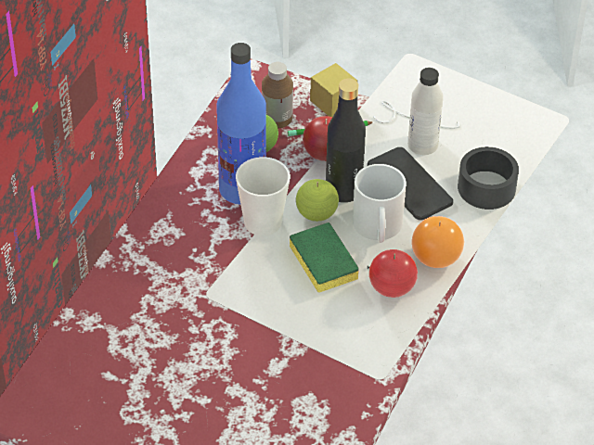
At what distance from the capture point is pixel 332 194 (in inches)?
111.47

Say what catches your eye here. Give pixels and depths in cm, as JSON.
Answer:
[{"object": "phone", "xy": [418, 184], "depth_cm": 291.0}, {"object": "bottle", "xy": [345, 142], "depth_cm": 279.1}]

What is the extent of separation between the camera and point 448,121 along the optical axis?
302.1 cm

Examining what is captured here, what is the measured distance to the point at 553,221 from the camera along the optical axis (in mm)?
4024

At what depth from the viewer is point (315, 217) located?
2.833 m

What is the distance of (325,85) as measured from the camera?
2996mm

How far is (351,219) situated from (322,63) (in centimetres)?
154.2

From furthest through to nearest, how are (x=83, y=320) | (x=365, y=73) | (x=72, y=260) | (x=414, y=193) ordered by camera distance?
(x=365, y=73) > (x=72, y=260) > (x=414, y=193) > (x=83, y=320)

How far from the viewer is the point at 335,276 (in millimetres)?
2753

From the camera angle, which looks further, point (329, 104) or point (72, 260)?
point (72, 260)

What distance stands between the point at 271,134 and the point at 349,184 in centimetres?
16.3

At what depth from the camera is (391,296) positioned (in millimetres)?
2735

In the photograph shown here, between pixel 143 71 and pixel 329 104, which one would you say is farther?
pixel 143 71

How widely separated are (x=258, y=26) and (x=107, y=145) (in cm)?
131.8

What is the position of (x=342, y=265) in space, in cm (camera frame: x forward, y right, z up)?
(276.8, 6.9, -6.6)

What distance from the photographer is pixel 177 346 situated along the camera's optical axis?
105.98 inches

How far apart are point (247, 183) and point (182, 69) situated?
5.109ft

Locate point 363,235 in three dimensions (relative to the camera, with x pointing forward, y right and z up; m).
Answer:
(2.843, 0.105, -0.021)
